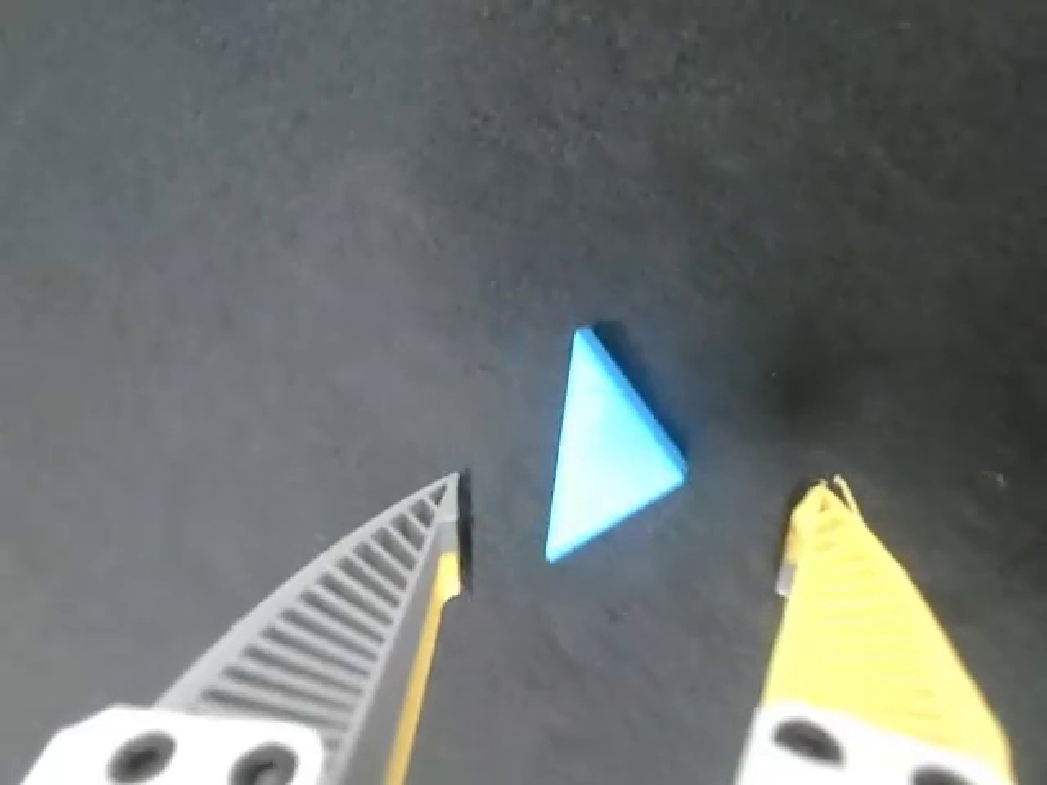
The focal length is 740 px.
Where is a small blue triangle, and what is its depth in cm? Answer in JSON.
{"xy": [606, 440], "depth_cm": 14.4}
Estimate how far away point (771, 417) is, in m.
0.134
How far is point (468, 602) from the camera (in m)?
0.159
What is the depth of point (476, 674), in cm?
16.2
